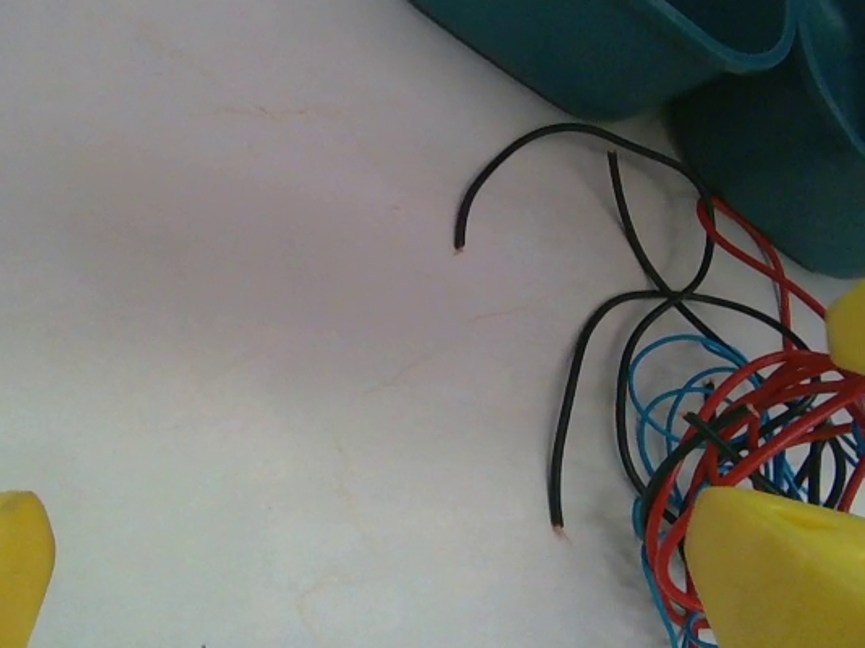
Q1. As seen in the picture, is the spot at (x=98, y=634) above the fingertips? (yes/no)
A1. No.

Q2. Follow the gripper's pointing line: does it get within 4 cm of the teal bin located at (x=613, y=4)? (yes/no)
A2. no

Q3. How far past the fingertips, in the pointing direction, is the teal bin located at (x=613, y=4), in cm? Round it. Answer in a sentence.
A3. Along where the gripper points, the separation between its tips and the teal bin located at (x=613, y=4) is 15 cm.

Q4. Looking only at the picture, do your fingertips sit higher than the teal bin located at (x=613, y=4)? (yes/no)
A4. No.

